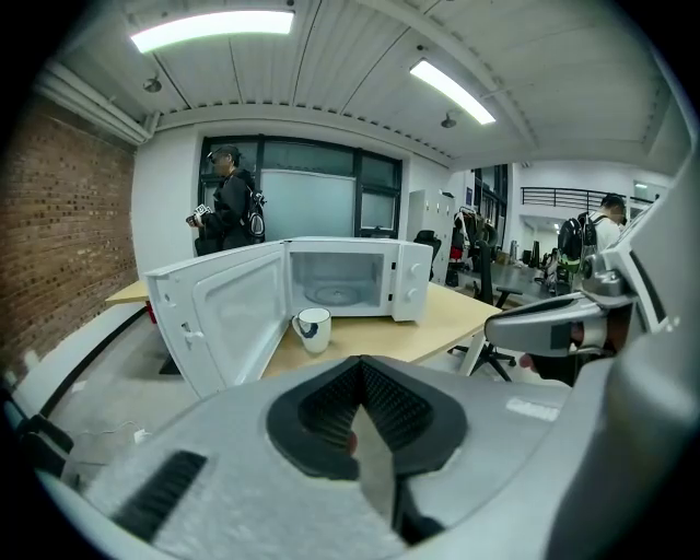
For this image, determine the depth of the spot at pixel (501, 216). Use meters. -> Looks like 4.122 meters.
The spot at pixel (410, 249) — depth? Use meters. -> 0.448 meters or so.
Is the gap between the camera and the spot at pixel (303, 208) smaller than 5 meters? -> Yes.
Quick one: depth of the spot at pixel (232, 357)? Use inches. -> It's roughly 8.2 inches from the lens.
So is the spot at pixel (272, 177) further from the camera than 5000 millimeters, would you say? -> No.
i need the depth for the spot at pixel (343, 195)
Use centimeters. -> About 261.5 centimeters.
